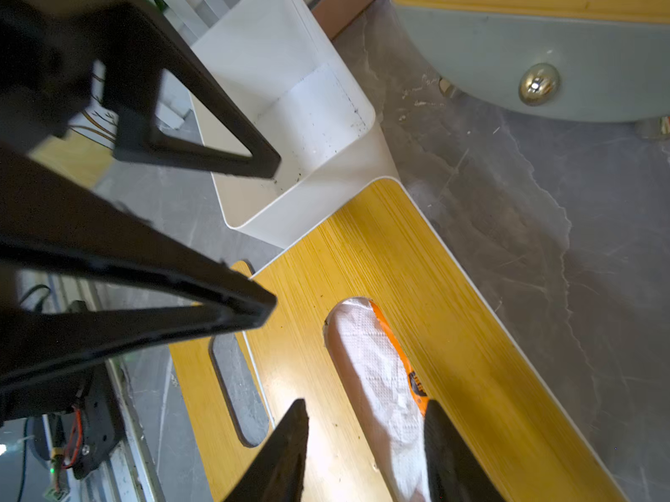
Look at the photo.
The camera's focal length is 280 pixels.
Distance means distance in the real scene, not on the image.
measured distance pixel (420, 406) to pixel (301, 126) - 11.9 in
distance camera to pixel (441, 256) - 5.7 in
distance from camera to pixel (663, 30) - 4.2 in
distance from pixel (432, 383) to pixel (663, 30) - 6.8 in
